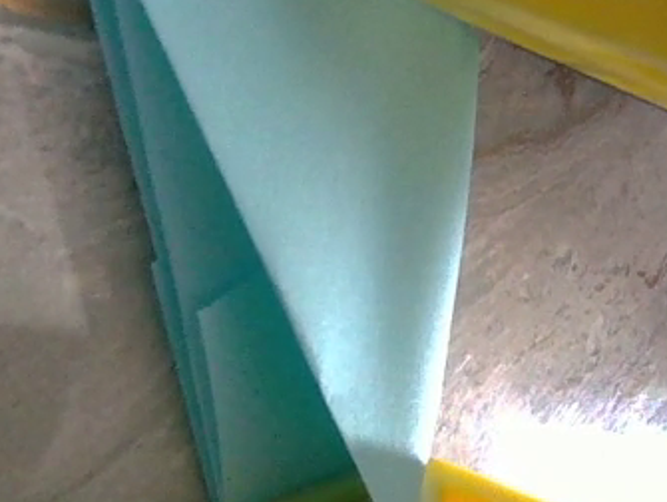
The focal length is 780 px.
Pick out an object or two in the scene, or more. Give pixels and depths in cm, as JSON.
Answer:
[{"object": "paper plane", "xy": [319, 132], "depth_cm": 7.2}]

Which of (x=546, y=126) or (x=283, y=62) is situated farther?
(x=546, y=126)

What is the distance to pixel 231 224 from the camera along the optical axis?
0.070m

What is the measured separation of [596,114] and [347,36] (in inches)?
2.18

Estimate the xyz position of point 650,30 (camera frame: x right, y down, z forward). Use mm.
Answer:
(18, -13, 43)

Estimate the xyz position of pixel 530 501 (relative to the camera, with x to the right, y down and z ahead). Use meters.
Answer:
(0.020, 0.025, 0.079)

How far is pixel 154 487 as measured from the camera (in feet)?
0.238

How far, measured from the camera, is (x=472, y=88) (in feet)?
0.284

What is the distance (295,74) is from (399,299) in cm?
2.8

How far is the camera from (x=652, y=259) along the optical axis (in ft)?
0.453

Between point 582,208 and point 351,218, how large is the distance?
2.07 inches

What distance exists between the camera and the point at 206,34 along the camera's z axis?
0.062 m

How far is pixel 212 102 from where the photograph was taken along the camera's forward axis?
64 mm

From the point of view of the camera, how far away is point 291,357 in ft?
0.259

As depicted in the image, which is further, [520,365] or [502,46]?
[520,365]

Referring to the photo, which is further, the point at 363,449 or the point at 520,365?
the point at 520,365

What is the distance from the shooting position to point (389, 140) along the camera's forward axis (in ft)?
0.258
